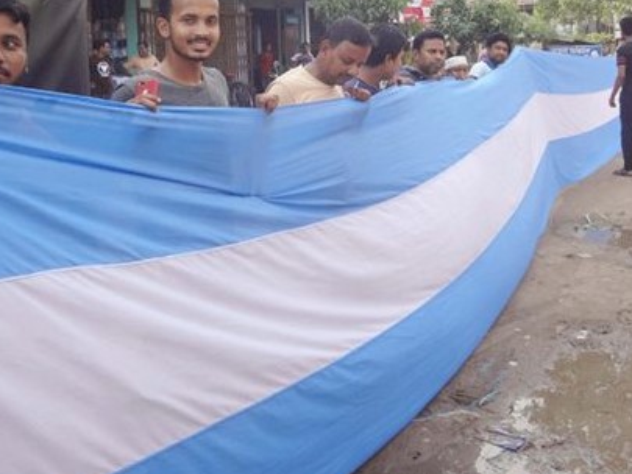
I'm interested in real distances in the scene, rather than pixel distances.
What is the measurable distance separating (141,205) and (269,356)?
2.10ft

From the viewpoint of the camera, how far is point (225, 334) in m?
2.49

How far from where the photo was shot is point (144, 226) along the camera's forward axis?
7.69 feet

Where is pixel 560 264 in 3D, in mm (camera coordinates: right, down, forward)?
(1735, 193, 5919)

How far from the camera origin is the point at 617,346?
4394mm

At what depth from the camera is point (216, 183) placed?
2.64 m

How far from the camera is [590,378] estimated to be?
4039mm

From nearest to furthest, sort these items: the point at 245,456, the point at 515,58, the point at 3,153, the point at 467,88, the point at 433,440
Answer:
the point at 3,153 < the point at 245,456 < the point at 433,440 < the point at 467,88 < the point at 515,58

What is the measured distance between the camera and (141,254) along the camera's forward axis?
2.31 meters

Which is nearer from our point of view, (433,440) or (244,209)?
(244,209)

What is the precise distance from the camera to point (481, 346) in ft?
14.6

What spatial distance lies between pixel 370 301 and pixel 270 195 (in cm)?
65

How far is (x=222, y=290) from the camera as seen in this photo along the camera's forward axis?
100.0 inches

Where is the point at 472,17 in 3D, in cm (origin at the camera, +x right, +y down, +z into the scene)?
(355, -499, 1892)

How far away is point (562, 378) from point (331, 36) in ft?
6.50

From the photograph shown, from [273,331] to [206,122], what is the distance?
0.70 meters

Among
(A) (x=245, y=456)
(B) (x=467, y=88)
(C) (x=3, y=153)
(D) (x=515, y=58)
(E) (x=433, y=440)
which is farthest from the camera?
(D) (x=515, y=58)

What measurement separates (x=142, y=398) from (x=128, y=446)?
127mm

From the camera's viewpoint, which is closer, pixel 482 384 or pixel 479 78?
pixel 482 384

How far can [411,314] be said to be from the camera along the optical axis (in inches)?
138

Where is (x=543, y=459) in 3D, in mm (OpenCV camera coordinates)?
(889, 868, 3272)

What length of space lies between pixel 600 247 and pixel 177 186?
4765 mm

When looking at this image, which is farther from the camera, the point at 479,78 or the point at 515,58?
the point at 515,58
